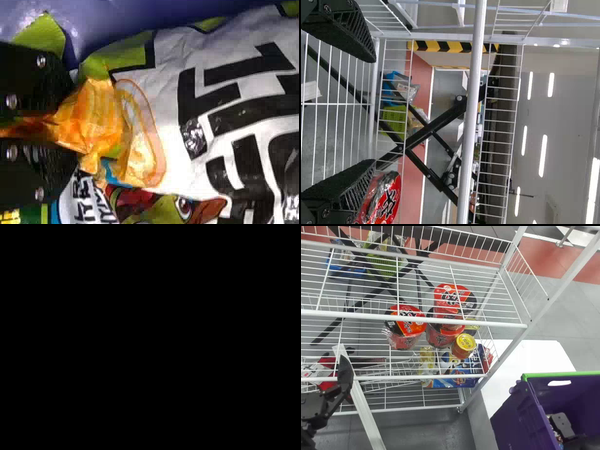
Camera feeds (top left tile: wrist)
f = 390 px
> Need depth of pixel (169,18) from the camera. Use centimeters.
18.8 cm
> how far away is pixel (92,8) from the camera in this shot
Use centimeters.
19.5 cm
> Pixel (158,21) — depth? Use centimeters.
18.9 cm
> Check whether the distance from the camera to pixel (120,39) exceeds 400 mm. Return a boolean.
false
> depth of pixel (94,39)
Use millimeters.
198 mm
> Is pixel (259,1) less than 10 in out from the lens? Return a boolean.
true
